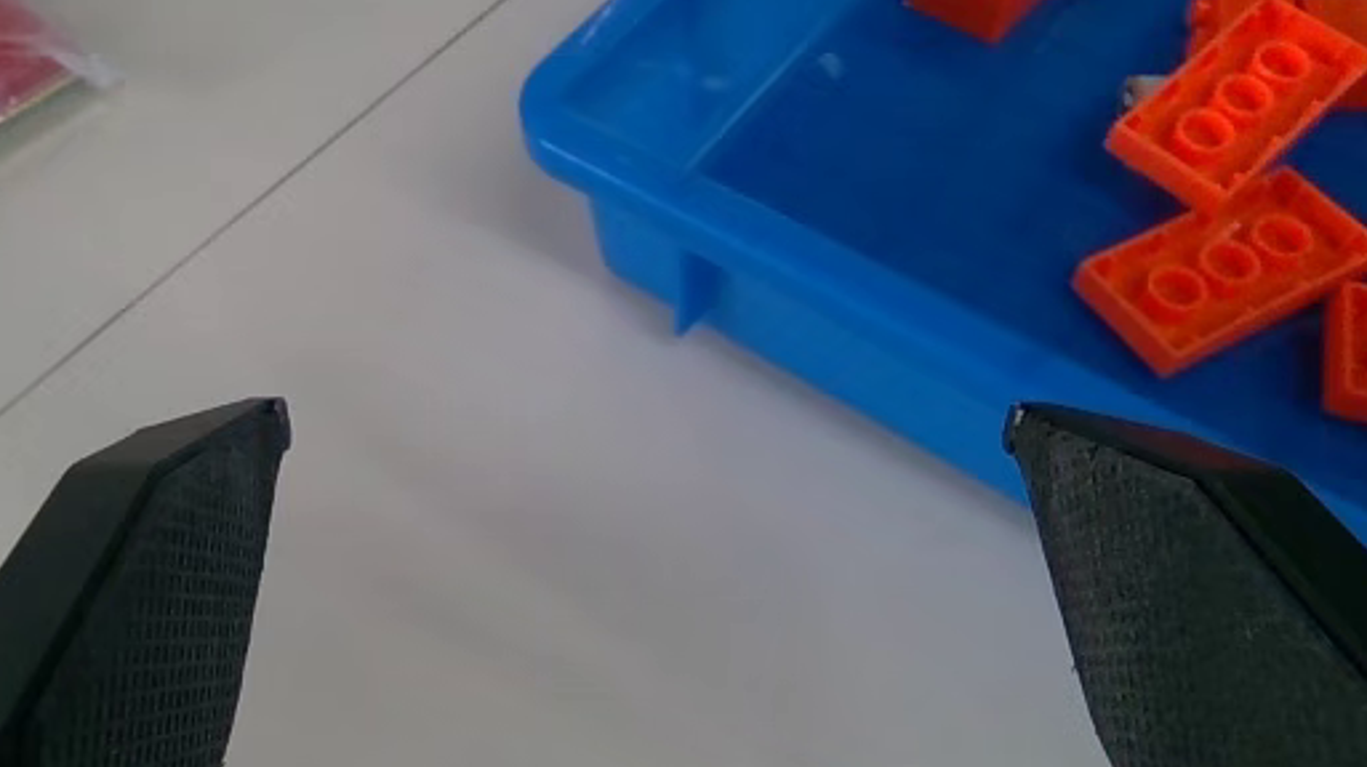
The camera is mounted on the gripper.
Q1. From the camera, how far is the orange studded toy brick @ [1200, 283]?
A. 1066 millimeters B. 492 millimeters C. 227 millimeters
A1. C. 227 millimeters

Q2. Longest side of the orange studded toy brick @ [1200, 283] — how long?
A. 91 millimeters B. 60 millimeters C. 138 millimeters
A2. B. 60 millimeters

